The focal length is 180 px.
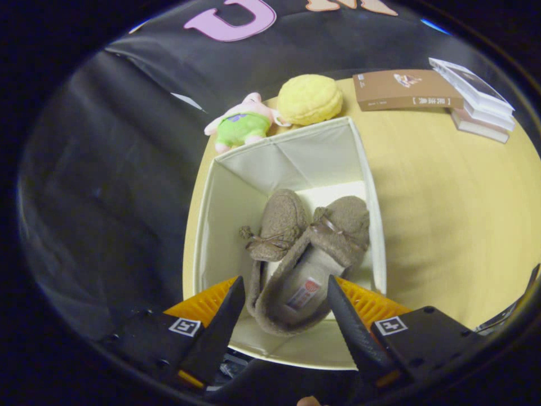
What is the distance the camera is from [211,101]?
734mm

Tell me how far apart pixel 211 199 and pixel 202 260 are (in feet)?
0.316

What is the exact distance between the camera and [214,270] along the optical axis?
0.223m

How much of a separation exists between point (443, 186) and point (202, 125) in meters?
0.960

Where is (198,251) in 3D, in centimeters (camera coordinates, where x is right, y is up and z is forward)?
(-9.3, -6.8, 21.5)

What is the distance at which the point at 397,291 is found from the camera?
197mm

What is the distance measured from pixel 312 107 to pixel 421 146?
0.249m

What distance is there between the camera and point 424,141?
0.260m

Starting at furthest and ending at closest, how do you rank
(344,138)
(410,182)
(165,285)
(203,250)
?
1. (165,285)
2. (410,182)
3. (203,250)
4. (344,138)

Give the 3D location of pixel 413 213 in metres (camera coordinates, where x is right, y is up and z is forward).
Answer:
(0.229, -0.018, 0.232)

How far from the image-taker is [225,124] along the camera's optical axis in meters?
0.438

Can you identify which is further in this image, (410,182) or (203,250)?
(410,182)

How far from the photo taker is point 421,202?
231 millimetres

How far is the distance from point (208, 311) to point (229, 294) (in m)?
0.027

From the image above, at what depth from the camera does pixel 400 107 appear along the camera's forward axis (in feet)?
1.024

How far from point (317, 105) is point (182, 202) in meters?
0.649

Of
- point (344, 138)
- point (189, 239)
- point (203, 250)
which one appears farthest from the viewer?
point (189, 239)

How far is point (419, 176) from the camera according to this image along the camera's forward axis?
248 millimetres

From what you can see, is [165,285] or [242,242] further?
[165,285]

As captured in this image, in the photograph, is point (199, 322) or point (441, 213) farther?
point (441, 213)

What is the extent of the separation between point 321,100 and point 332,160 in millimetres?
208

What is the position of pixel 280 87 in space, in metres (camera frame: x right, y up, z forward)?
(0.027, 0.587, 0.663)

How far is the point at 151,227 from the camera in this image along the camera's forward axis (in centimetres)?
58.6
